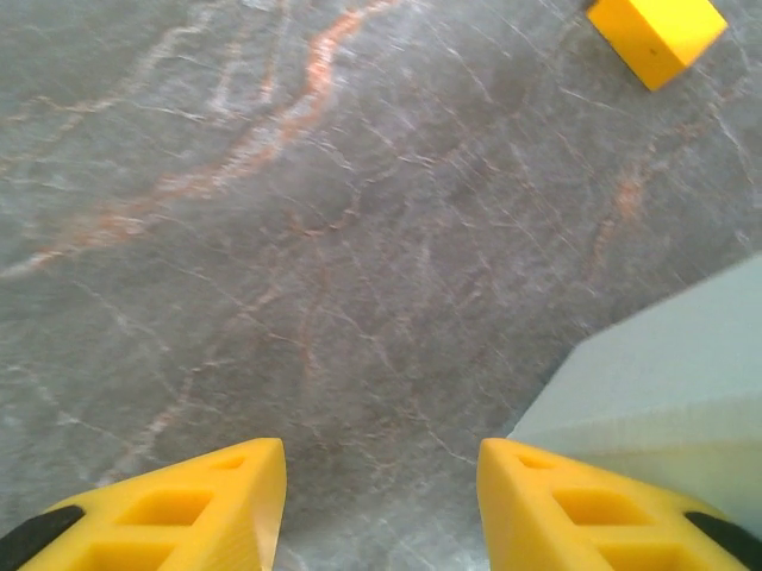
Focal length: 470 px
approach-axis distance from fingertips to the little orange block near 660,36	11.5 cm
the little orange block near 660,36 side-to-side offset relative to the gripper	9.6 cm to the right
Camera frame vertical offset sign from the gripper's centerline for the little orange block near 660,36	up
